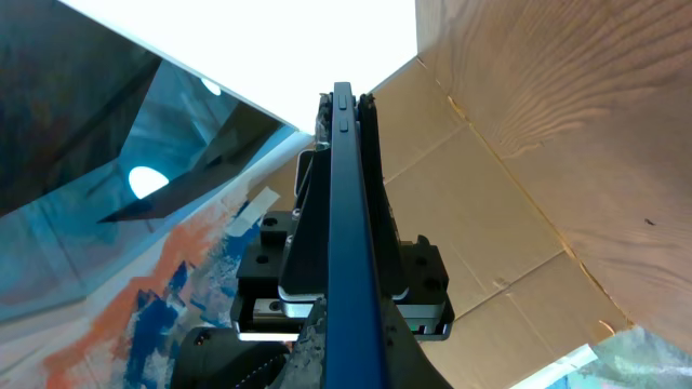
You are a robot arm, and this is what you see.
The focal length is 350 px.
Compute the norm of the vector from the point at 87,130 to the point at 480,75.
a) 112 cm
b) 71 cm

a

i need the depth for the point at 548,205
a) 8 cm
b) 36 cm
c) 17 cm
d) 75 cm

d

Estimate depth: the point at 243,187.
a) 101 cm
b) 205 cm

a

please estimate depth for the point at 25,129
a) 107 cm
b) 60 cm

a

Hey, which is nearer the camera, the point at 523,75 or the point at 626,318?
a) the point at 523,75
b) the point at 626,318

a

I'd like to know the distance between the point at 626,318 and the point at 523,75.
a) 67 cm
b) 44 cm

a

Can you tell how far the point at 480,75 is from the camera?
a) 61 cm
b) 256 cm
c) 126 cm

a

